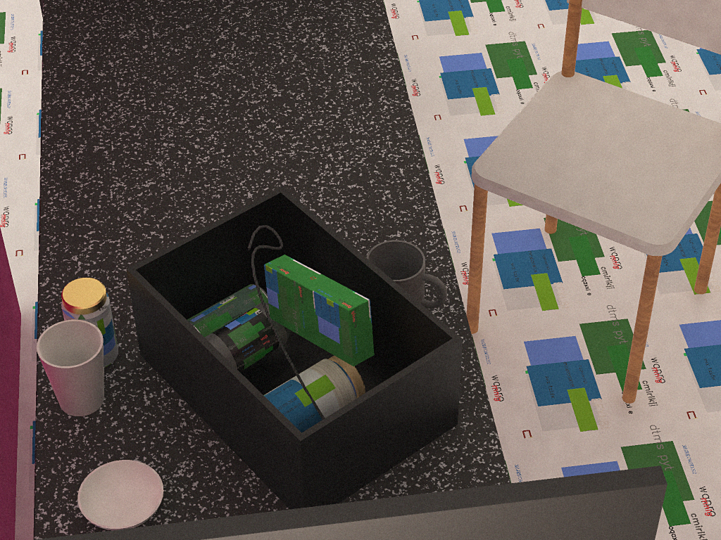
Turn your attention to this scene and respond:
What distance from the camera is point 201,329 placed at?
205.9 cm

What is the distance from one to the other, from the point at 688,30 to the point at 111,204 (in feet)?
4.199

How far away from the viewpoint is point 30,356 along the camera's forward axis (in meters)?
3.271

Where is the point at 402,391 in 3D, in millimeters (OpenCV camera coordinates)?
(52, 153, 1878)

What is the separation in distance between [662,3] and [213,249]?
1306 millimetres

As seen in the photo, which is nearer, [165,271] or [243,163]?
[165,271]

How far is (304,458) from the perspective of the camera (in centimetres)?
181.4

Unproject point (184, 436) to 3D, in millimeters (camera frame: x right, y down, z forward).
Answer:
(-236, 224, 2010)

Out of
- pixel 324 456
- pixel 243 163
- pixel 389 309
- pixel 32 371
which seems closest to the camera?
pixel 324 456

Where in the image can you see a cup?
[68, 351]

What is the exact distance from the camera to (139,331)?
2074mm

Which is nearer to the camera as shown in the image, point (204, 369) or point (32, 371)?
point (204, 369)

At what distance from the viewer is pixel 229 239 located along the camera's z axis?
2089 mm

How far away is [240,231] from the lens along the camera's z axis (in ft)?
6.873

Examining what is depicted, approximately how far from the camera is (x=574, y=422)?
312.7 cm

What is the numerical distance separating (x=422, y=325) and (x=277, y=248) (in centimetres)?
24.4

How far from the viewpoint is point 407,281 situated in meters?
2.095

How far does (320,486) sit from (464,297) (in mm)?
1553
